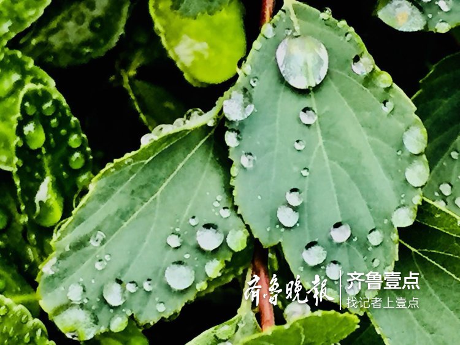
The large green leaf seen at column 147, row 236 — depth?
0.102 m
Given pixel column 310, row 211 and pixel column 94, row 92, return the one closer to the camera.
pixel column 310, row 211
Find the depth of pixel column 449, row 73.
0.120 m
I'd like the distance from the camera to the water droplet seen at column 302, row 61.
0.102 m
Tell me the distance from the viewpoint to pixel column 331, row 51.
0.105 m
